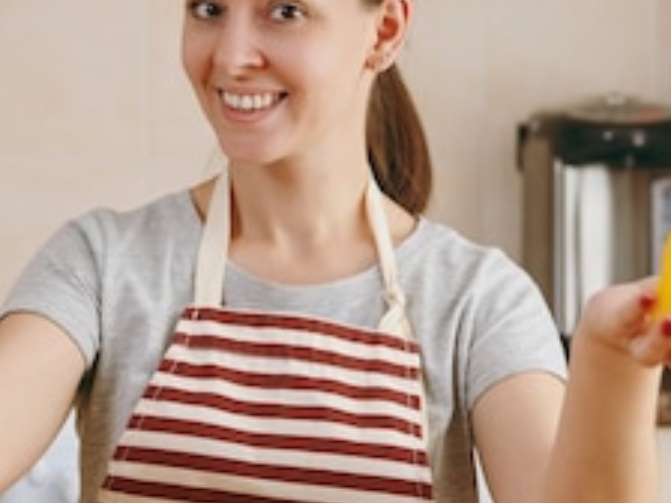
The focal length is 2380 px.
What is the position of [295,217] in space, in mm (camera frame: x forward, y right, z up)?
(1905, -32, 28)

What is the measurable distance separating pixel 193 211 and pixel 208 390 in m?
0.18

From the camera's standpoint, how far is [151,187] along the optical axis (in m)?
3.39

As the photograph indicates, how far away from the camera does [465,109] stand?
3405 mm

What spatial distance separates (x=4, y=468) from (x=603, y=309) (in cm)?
53

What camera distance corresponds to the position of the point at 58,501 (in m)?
2.78

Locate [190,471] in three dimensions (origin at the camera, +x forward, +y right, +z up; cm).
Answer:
(180, -11, -17)

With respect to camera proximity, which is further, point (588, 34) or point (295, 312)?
point (588, 34)

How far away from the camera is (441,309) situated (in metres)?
1.86

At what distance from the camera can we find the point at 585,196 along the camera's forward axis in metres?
3.12

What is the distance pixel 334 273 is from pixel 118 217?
18cm

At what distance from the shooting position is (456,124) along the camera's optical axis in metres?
3.41

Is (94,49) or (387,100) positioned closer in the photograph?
(387,100)

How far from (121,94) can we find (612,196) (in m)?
0.73

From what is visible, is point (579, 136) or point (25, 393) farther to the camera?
point (579, 136)

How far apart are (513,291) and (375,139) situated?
0.26 metres

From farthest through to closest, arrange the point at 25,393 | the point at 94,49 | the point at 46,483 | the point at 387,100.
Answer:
1. the point at 94,49
2. the point at 46,483
3. the point at 387,100
4. the point at 25,393

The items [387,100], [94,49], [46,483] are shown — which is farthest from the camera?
[94,49]

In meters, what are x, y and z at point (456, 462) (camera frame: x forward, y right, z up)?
(1.85, 0.09, -0.16)

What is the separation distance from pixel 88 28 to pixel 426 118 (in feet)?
1.64

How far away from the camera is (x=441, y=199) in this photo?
3.41 meters

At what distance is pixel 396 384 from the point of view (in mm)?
1823

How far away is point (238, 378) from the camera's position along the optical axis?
6.00 ft
